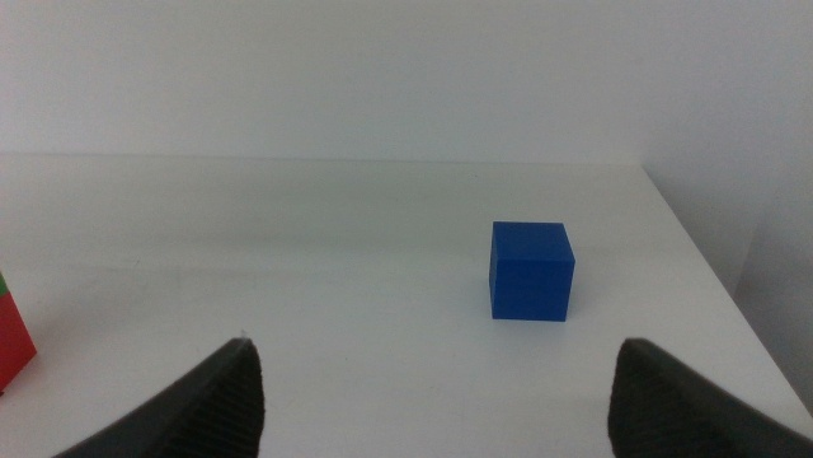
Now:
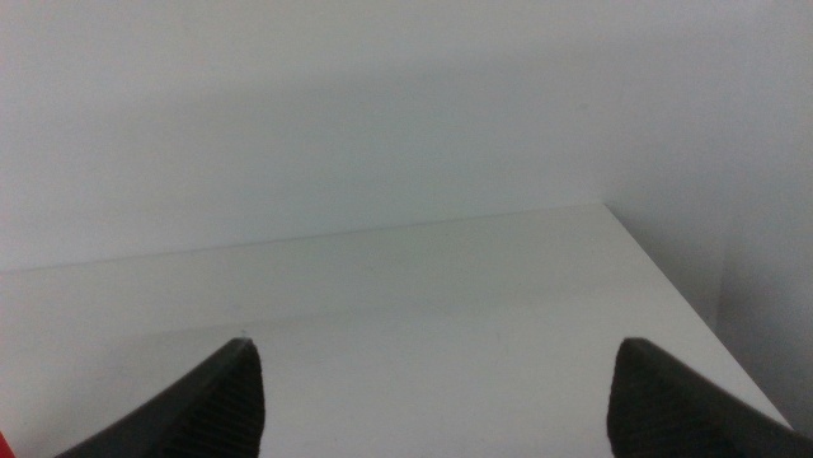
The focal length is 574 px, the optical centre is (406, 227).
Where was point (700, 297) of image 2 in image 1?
[724, 272]
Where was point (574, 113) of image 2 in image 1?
[625, 63]
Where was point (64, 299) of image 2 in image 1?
[75, 199]
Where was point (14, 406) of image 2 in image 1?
[18, 299]
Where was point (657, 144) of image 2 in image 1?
[707, 106]
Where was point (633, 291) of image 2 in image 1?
[666, 256]
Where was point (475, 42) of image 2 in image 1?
out of view
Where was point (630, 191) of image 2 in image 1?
[671, 154]
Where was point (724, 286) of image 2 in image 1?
[751, 264]
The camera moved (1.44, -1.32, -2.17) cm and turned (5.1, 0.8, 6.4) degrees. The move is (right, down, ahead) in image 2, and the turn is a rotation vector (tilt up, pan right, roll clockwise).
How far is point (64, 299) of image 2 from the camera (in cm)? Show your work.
Match in image 1: (75, 199)
Lens distortion: small
With the camera's turn undone = (75, 199) rotated by (-5.1, -0.8, -6.4) degrees = (65, 288)
Disparity in y = 288 - 299 = -11 px
Pixels from centre = 288 - 227 = 61 px
Depth = (focal length * move down - pixels from centre * move ahead) / disparity = (574 * (-1.32) - 61 * (-2.17)) / (-11) = (-757.68 - (-132.37)) / (-11) = -625.31 / (-11) = 56.8 cm
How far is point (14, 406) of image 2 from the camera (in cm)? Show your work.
Match in image 1: (18, 299)
Lens distortion: small
With the camera's turn undone = (18, 299) rotated by (-5.1, -0.8, -6.4) degrees = (12, 397)
Disparity in y = 397 - 406 = -9 px, too small to triangulate
Depth by eye ≈ 42.8 cm
